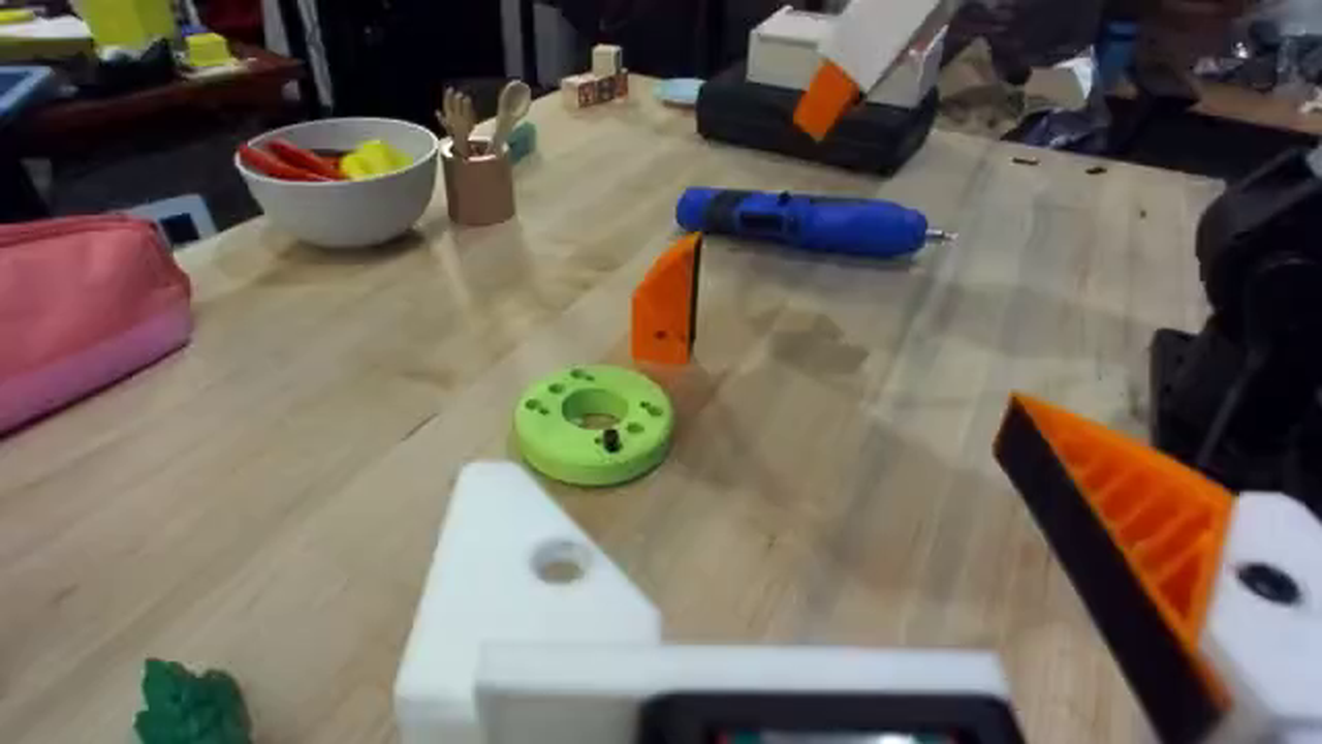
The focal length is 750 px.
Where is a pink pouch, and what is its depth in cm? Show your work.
Pixel: (93, 282)
Opposite edges: (96, 218), (96, 389)
Span in the image = 389 - 218 = 171 px
True span ≈ 10.8 cm
Depth = focal length * true span / span in the image = 750 * 10.8 / 171 = 47.4 cm
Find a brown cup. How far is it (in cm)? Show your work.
Pixel: (480, 176)
Opposite edges: (446, 185), (511, 178)
Span in the image = sqrt((511 - 446)^2 + (185 - 178)^2) = 65 px
True span ≈ 5.6 cm
Depth = focal length * true span / span in the image = 750 * 5.6 / 65 = 64.6 cm
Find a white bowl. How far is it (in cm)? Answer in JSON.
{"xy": [337, 213], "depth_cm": 56.2}
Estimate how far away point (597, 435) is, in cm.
40.4
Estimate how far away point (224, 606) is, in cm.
33.5
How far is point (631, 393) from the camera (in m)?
0.44
